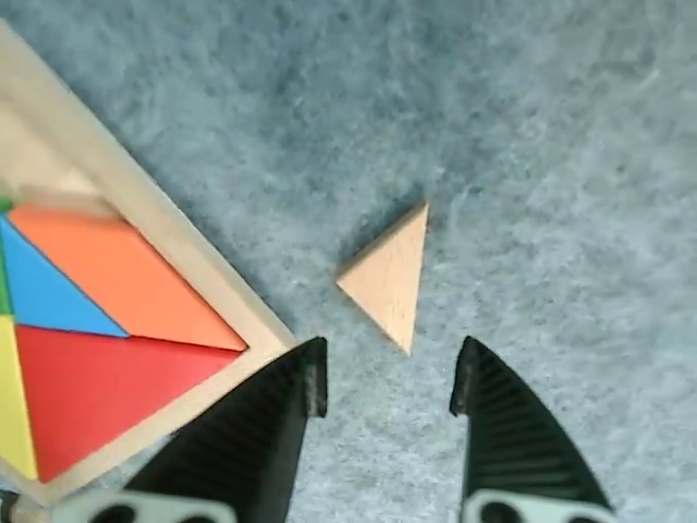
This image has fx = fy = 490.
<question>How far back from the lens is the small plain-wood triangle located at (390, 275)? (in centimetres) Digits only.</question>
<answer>14.1</answer>
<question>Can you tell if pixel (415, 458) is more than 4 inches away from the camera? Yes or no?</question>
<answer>Yes.</answer>
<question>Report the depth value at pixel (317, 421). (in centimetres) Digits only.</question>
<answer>17.5</answer>
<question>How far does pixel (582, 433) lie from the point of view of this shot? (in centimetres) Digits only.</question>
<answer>17.4</answer>
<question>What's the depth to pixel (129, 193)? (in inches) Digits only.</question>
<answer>5.3</answer>
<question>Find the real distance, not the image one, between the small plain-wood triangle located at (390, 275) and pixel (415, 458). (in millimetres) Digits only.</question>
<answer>80</answer>
